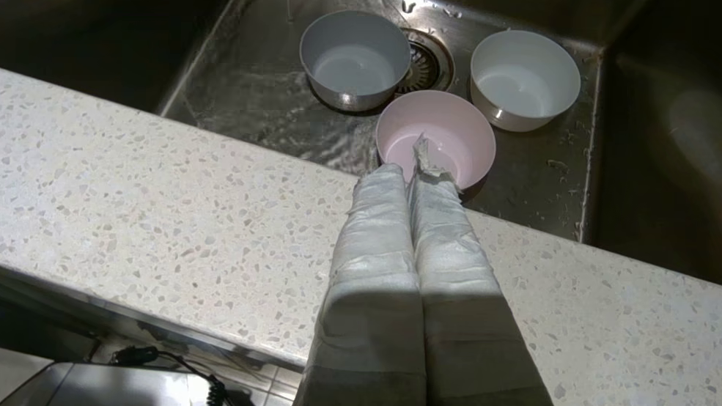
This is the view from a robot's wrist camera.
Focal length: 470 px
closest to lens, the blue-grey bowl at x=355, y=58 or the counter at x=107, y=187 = the counter
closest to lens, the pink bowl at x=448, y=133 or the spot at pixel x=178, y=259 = the spot at pixel x=178, y=259
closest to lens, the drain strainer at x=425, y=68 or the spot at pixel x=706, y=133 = the spot at pixel x=706, y=133
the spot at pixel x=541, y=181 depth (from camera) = 52.0 centimeters
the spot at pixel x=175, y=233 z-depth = 22.6 centimeters
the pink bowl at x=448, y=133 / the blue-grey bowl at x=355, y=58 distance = 15.1 centimeters
